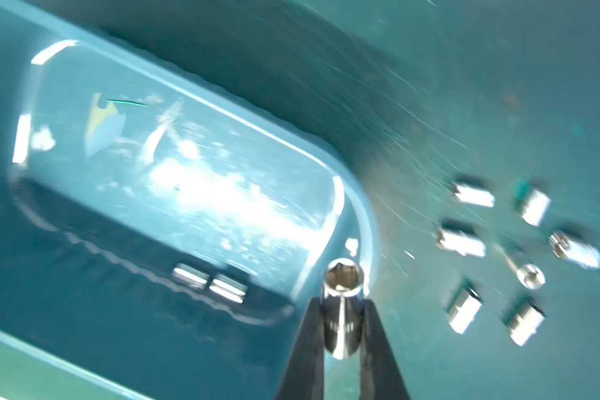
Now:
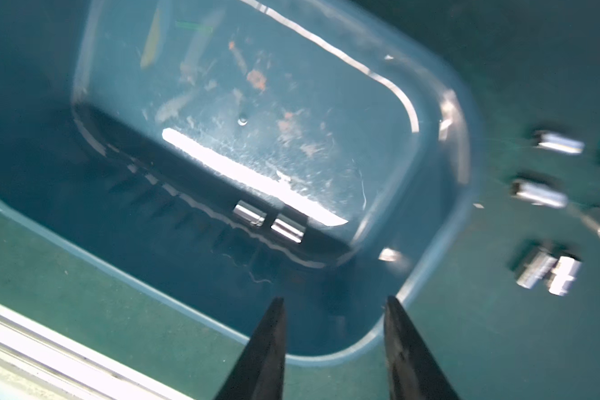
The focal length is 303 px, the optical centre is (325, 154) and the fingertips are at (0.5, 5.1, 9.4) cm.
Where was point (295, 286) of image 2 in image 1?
[238, 345]
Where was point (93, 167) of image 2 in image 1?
[32, 240]
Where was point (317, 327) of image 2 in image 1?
[253, 390]
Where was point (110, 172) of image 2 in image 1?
[50, 244]
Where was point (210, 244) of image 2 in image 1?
[154, 307]
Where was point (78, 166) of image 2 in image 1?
[17, 240]
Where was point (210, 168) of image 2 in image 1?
[151, 234]
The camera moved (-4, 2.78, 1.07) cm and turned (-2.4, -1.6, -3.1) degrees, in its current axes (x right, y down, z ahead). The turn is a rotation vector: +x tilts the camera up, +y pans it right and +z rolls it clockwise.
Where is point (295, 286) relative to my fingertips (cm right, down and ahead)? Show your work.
Same point in image 1: (238, 345)
Lens distortion: small
Without the rotation = (238, 345) rotated by (2.4, 1.6, 3.1) degrees = (240, 322)
Parallax in x = 240 - 295 = -55 px
Pixels from centre = 240 - 325 = -85 px
Depth = (focal length * move right - pixels from centre * move ahead) / parallax = (303 * (-4) - (-85) * 1.07) / (-55) = (-1212 - (-90.95)) / (-55) = -1121.05 / (-55) = 20.4 cm
Right of the camera ~ -2.0 cm
Down from the camera ~ 8.3 cm
From the fingertips = (right, down, depth) - fingertips = (-2.0, 8.3, 20.4) - (0.5, 5.1, 9.4) = (-2.5, 3.2, 11.0) cm
Between the fingers? no
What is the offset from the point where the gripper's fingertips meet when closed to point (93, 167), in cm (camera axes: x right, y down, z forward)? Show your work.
Same point in image 1: (32, 240)
Lens distortion: small
Without the rotation = (32, 240) rotated by (2.4, 1.6, 3.1) degrees = (47, 209)
Parallax in x = 47 - 93 = -46 px
Pixels from centre = 47 - 325 = -278 px
Depth = (focal length * move right - pixels from centre * move ahead) / parallax = (303 * (-4) - (-278) * 1.07) / (-46) = (-1212 - (-297.46)) / (-46) = -914.54 / (-46) = 19.9 cm
Right of the camera = (x - centre x) * depth / focal length = (93 - 325) * 19.9 / 303 = -15.2 cm
Down from the camera = (y - centre y) * depth / focal length = (167 - 154) * 19.9 / 303 = 0.9 cm
From the fingertips = (right, down, depth) - fingertips = (-15.2, 0.9, 19.9) - (0.5, 5.1, 9.4) = (-15.7, -4.2, 10.5) cm
Between the fingers? no
